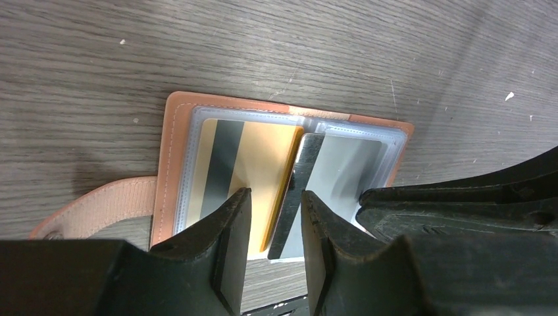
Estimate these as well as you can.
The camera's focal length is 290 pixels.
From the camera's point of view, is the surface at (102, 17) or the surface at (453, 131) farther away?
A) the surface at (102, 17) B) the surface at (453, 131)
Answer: B) the surface at (453, 131)
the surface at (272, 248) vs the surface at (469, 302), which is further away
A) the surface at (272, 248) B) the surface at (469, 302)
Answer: A) the surface at (272, 248)
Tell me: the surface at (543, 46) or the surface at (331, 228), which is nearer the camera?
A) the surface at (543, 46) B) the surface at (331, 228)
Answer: B) the surface at (331, 228)
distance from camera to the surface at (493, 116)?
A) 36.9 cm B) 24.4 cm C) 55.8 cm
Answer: B) 24.4 cm
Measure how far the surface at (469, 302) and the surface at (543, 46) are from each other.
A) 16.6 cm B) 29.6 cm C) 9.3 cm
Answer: B) 29.6 cm
